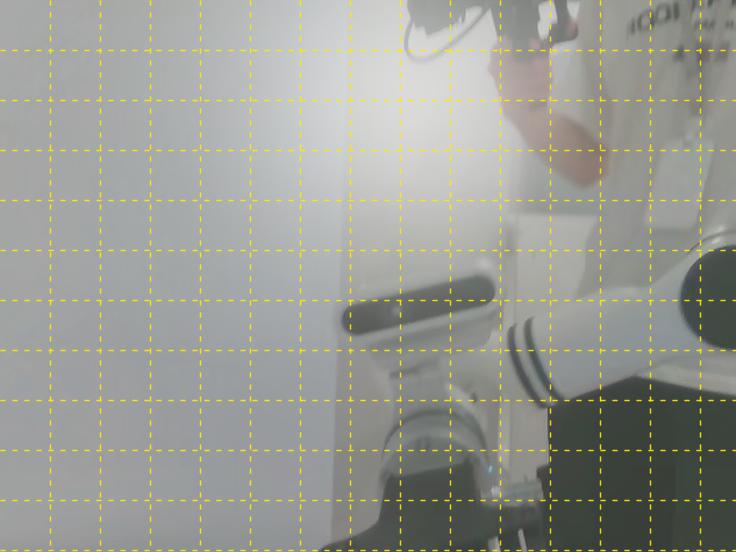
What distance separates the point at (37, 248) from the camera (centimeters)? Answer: 80.2
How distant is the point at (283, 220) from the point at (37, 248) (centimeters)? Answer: 23.2
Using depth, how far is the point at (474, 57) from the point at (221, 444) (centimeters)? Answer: 126.0
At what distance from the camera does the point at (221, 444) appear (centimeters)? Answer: 84.7
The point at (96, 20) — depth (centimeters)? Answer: 80.8
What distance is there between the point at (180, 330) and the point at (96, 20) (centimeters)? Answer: 30.4
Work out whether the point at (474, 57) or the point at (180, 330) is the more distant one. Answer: point at (474, 57)
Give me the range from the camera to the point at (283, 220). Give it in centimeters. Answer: 84.3
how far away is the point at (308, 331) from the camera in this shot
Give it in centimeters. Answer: 85.8
